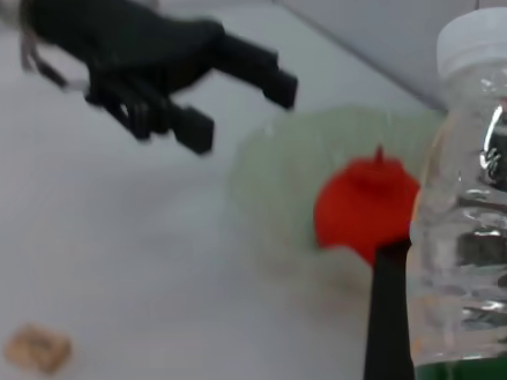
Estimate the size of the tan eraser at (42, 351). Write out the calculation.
Actual size: about 3.6 cm
Edges: (9, 339), (67, 360)
Apparent size = sqrt((67 - 9)^2 + (360 - 339)^2) = 62 px
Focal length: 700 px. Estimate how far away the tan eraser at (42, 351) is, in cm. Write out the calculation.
Distance from the camera = focal length * actual size / apparent size = 700 * 3.6 / 62 = 40.6 cm
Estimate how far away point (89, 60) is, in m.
0.41
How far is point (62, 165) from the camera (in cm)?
61.4
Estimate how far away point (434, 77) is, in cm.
77.3
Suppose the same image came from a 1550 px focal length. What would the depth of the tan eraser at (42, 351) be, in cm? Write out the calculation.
Distance from the camera = focal length * actual size / apparent size = 1550 * 3.6 / 62 = 90.0 cm
